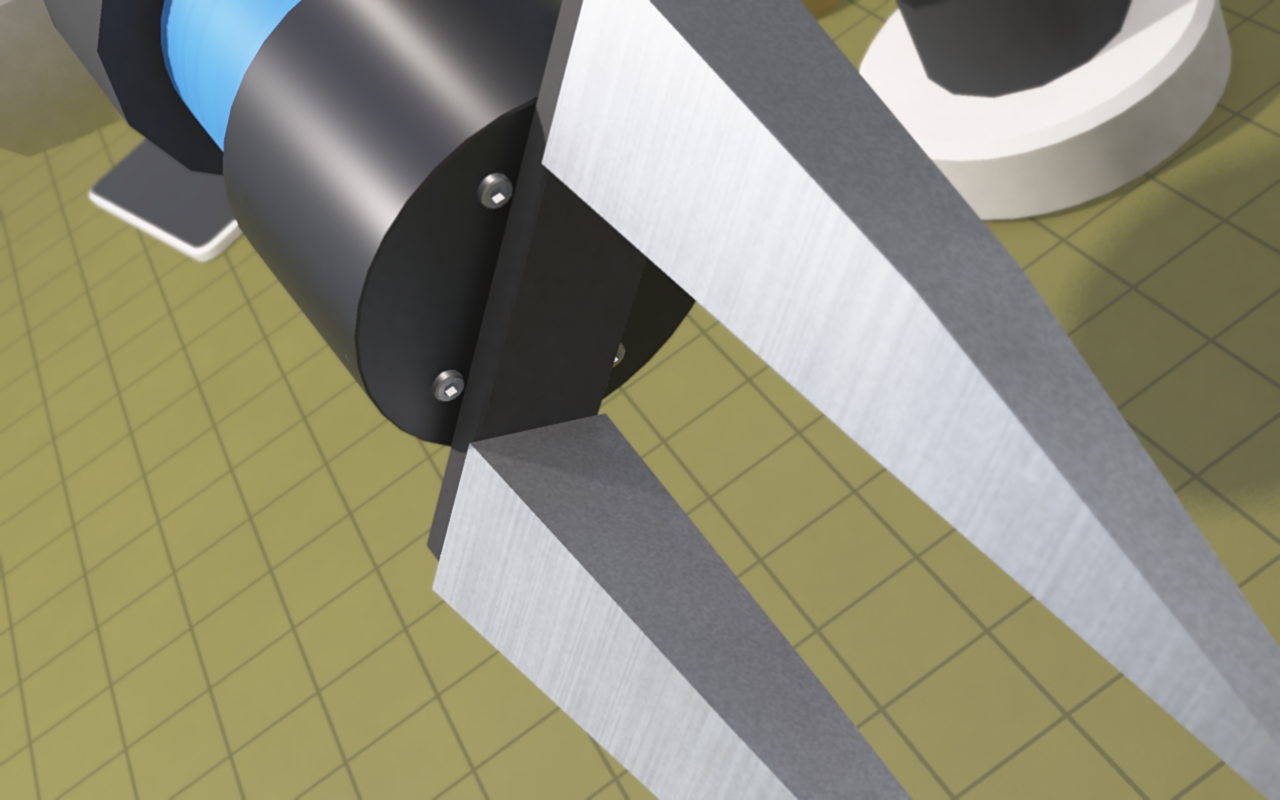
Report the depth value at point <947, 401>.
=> 171 millimetres
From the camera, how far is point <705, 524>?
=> 516 millimetres
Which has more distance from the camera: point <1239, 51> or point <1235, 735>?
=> Point <1239, 51>
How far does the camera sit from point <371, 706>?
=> 528 millimetres
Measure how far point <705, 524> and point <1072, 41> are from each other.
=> 196 millimetres
